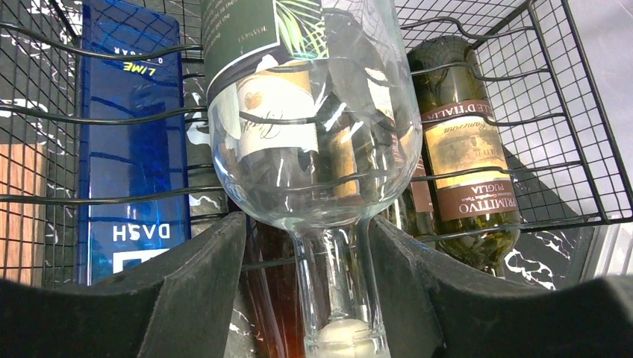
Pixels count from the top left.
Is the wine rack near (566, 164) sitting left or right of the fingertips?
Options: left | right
right
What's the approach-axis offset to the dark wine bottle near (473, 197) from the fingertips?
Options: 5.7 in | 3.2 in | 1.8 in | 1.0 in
3.2 in
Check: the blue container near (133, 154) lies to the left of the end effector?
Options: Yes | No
Yes
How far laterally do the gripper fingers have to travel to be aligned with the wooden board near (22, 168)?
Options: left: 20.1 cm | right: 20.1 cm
left: 20.1 cm
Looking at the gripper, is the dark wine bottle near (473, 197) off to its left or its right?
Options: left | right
right
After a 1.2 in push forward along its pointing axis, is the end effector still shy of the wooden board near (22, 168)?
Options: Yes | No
Yes
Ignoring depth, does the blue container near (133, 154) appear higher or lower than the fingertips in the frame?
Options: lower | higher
higher
